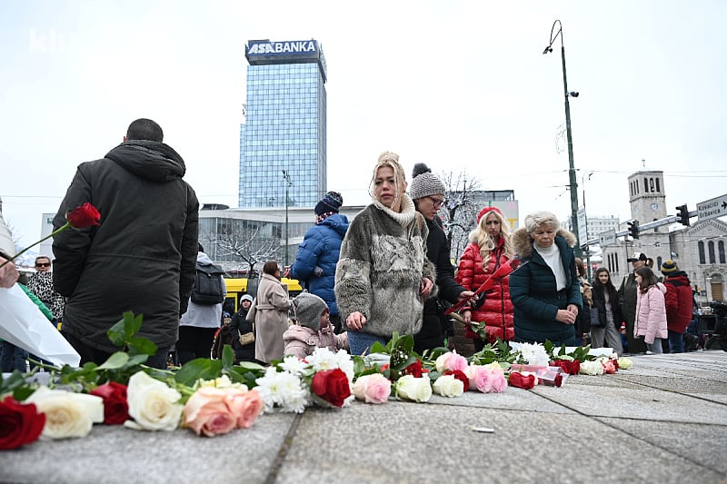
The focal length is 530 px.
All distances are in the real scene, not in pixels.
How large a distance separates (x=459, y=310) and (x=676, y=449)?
9.84ft

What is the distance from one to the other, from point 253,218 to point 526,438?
2558 inches

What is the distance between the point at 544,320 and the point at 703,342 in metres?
10.8

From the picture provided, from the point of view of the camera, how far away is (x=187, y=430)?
4.56ft

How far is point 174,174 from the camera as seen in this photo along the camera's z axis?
2900mm

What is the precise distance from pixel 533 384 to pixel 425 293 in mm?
900

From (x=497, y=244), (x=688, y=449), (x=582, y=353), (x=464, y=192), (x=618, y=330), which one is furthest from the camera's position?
(x=464, y=192)

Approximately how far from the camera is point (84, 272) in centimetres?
263

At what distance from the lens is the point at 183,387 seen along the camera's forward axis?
4.84ft

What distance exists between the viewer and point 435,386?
224 cm

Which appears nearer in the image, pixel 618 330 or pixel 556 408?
pixel 556 408

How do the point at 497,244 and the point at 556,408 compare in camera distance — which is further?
the point at 497,244

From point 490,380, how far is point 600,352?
2.20 meters

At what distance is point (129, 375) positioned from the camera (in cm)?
157

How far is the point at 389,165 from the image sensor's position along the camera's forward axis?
3.39 m

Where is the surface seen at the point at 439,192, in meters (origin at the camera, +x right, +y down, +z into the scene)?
(0.59, -0.39, 4.10)

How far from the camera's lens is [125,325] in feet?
5.00

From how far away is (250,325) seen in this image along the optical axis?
316 inches

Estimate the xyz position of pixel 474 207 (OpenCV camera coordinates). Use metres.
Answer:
(7.16, -2.22, 33.84)

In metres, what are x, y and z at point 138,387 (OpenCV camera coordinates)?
(-0.59, 0.38, 1.38)

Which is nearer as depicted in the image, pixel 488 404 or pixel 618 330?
pixel 488 404

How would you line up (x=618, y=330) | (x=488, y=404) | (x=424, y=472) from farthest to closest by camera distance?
(x=618, y=330) > (x=488, y=404) > (x=424, y=472)

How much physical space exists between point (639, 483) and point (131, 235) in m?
2.40
